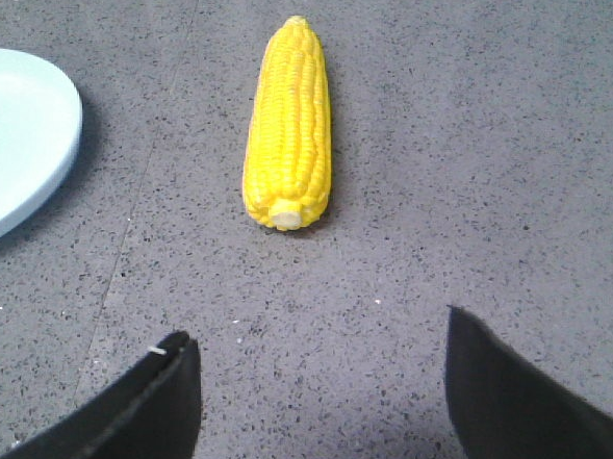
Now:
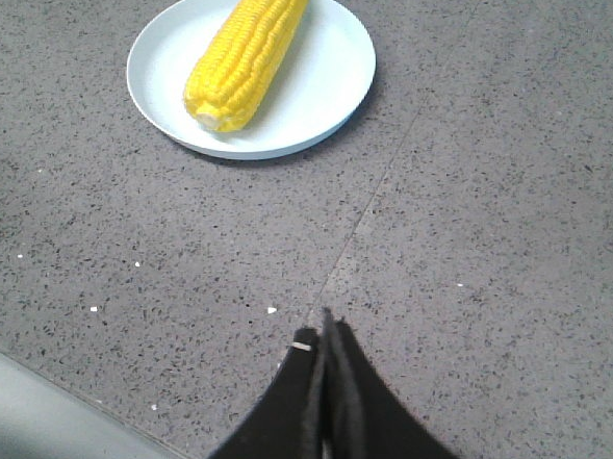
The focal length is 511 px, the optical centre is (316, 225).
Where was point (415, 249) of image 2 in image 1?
[179, 299]
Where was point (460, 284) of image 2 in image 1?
[236, 321]
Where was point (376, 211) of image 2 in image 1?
[125, 273]
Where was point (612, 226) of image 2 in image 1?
[371, 201]
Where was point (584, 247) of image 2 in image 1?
[350, 232]
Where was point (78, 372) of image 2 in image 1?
out of view
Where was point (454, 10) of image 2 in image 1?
[169, 29]
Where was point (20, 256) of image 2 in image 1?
out of view
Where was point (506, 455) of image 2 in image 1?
out of view
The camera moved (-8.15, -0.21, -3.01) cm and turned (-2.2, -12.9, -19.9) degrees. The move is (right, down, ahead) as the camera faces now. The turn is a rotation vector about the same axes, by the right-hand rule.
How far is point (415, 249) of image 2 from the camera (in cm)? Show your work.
Match in image 1: (179, 299)
Lens distortion: small
Without the rotation = (179, 299) rotated by (2.2, 12.9, 19.9) degrees = (282, 247)
Shift in x = 282 − 415 = -133 px
Pixels from centre = 282 − 316 = -34 px
Depth = (focal length × move right − pixels from centre × move ahead) / shift = (511 × (-8.15) − (-34) × (-3.01)) / (-133) = (-4164.65 − 102.34) / (-133) = -4266.99 / (-133) = 32.1 cm
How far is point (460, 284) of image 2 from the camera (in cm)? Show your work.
Match in image 1: (236, 321)
Lens distortion: small
Without the rotation = (236, 321) rotated by (2.2, 12.9, 19.9) degrees = (326, 287)
Shift in x = 326 − 460 = -134 px
Pixels from centre = 326 − 316 = 10 px
Depth = (focal length × move right − pixels from centre × move ahead) / shift = (511 × (-8.15) − 10 × (-3.01)) / (-134) = (-4164.65 − (-30.1)) / (-134) = -4134.55 / (-134) = 30.9 cm
